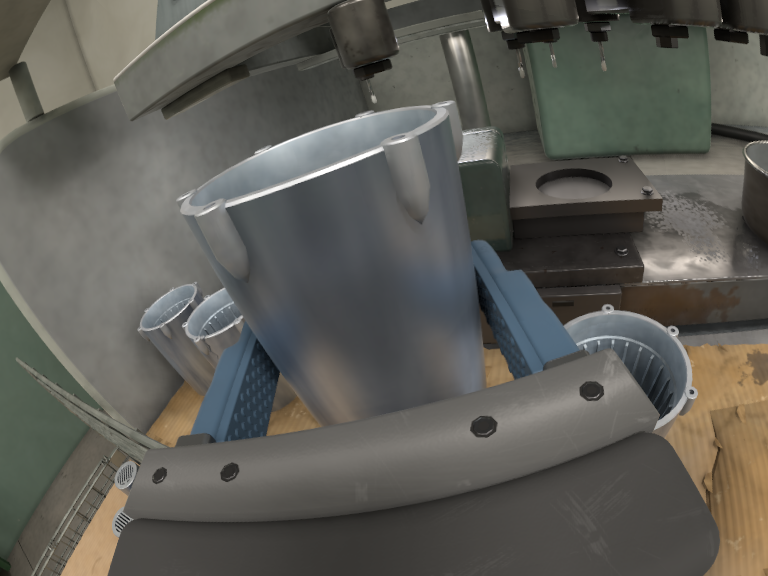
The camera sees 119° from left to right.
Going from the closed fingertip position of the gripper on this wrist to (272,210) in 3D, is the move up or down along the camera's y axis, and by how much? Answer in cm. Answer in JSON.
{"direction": "up", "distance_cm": 1.7}

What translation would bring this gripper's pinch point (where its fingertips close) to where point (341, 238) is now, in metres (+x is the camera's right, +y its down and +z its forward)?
(-0.003, -0.012, -0.076)

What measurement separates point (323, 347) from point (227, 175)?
76 mm

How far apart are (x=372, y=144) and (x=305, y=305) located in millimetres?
82

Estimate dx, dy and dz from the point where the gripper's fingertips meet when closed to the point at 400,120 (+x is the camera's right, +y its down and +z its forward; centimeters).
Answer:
(1.2, -6.3, -2.9)

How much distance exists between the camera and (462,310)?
4.31 inches

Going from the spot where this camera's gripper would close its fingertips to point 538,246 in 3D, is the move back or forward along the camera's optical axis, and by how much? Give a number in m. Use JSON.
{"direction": "forward", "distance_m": 0.180}

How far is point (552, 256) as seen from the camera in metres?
0.32

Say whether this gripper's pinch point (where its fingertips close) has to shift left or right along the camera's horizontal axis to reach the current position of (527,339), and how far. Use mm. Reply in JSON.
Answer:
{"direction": "right", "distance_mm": 43}

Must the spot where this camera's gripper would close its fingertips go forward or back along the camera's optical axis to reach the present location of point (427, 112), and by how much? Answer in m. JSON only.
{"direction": "back", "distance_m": 0.045}

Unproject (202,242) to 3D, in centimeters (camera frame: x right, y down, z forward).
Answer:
(-4.7, -1.2, 8.8)

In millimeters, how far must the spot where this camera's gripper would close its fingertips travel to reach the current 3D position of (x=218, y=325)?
285

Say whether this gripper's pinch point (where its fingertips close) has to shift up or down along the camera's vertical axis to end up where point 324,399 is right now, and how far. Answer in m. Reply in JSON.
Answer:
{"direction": "down", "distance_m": 0.034}

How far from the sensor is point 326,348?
0.314 feet

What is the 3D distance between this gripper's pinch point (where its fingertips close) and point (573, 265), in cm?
22.4

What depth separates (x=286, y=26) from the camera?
17.5 centimetres

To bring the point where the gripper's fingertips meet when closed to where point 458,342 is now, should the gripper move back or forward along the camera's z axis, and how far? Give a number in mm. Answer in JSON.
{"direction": "back", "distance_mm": 42}

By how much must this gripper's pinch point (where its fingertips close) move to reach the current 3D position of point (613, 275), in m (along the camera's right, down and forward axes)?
(0.207, -0.012, 0.127)

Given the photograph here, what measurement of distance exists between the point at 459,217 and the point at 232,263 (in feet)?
0.20

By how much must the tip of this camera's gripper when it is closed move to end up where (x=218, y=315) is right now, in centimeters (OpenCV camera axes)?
(-17.4, 2.9, 22.1)
